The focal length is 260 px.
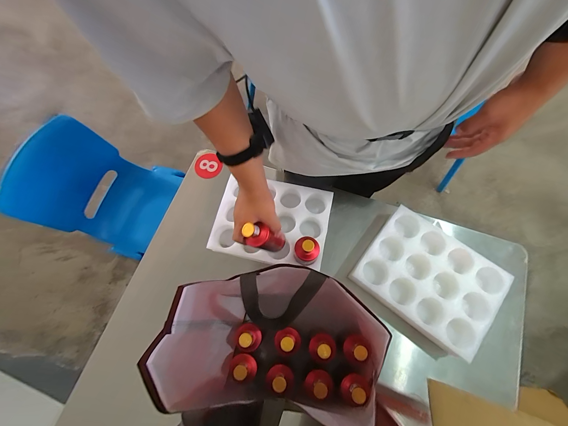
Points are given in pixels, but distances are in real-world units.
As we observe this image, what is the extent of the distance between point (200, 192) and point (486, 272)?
0.706m

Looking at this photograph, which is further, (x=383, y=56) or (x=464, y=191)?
(x=464, y=191)

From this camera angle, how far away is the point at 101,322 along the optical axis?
104.6 cm

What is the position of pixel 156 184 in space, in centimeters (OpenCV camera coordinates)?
(-46.5, -10.4, 94.0)

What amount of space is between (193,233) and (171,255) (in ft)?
0.261

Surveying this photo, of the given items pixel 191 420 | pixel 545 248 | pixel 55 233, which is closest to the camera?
pixel 191 420

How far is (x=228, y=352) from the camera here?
525 mm

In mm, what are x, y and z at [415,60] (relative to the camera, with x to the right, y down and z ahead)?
(104, -121, 204)

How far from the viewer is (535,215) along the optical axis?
1.075 meters

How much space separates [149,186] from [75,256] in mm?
548

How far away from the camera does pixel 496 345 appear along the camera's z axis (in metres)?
0.555

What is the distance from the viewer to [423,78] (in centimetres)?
22.2

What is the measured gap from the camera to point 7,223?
3.866 ft

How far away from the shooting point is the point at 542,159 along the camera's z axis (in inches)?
47.35

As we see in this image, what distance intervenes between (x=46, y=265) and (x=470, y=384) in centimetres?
151.8

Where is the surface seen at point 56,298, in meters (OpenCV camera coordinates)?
(-0.936, 0.350, 1.058)

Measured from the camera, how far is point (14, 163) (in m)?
0.665

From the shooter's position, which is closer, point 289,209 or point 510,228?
point 289,209

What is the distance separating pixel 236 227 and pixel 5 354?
1.161 meters

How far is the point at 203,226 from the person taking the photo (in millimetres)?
733

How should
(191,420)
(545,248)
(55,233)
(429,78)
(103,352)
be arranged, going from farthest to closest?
(55,233) > (545,248) > (103,352) > (191,420) > (429,78)

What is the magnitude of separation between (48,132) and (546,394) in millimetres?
1616
